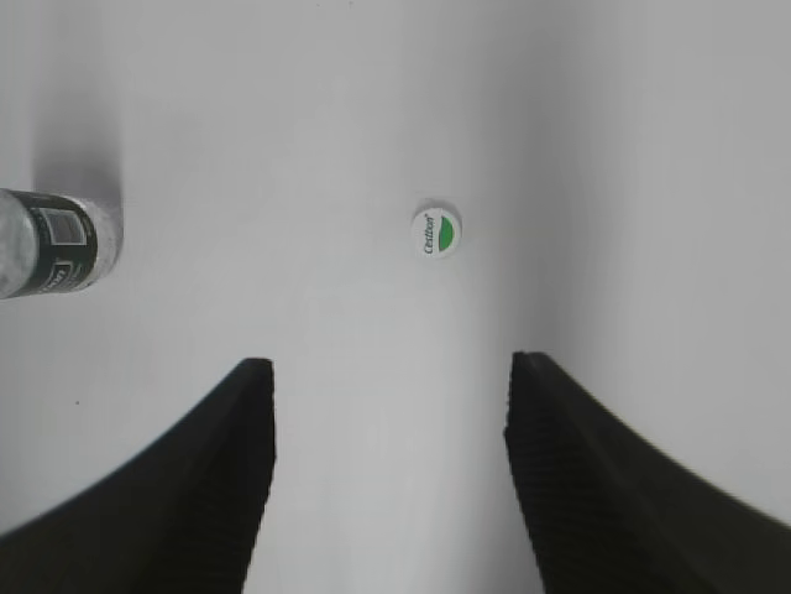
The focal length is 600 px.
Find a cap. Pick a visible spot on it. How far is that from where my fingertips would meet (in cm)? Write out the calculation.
Where the fingertips would meet: at (392, 401), depth ≈ 12.1 cm
Cap: at (438, 229), depth ≈ 36.5 cm
Forward = object depth - fingertip depth = 36.5 - 12.1 = 24.4 cm
Right of the fingertips ≈ 2.5 cm
Down from the fingertips ≈ -5.3 cm
Straight-line distance = sqrt(forward^2 + right^2 + down^2) = sqrt(24.4^2 + 2.5^2 + (-5.3)^2) = 25.1 cm
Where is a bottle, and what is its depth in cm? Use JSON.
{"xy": [56, 244], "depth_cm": 32.9}
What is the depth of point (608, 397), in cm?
36.6
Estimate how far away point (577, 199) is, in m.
0.36
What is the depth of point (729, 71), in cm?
35.1
